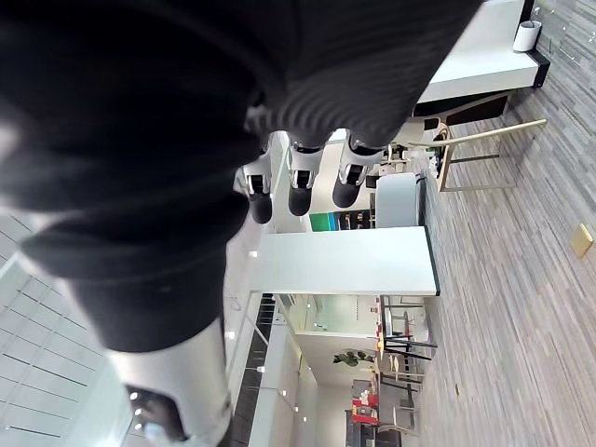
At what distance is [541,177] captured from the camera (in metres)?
1.27

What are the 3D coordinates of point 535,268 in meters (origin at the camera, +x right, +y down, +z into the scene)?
(1.156, 0.150, 1.353)

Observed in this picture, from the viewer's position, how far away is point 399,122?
0.262ft

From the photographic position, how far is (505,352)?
1609 mm

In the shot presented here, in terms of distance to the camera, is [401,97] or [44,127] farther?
[401,97]

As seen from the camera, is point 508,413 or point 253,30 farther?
point 508,413

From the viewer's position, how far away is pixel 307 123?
0.241ft

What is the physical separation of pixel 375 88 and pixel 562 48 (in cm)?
162.8

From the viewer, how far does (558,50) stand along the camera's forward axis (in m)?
1.11

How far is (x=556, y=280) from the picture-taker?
1.21 m

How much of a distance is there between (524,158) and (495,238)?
51.3cm

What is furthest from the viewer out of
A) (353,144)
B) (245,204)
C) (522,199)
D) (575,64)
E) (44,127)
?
(522,199)

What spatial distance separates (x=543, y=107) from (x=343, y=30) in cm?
170.7

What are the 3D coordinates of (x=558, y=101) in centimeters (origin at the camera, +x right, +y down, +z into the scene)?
(108.0, -54.8, 113.9)

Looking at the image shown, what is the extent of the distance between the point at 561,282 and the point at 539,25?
3.613 feet

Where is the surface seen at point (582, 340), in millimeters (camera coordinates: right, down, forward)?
(1091, 387, 1054)

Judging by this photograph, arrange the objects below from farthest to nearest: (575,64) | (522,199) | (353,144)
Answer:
(522,199) > (575,64) > (353,144)

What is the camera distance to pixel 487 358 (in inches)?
71.33

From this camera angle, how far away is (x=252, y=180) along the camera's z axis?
141mm

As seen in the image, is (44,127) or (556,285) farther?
(556,285)

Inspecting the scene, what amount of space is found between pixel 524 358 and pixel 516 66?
1374mm

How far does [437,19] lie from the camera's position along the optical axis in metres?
0.04

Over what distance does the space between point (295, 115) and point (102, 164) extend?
0.150 ft
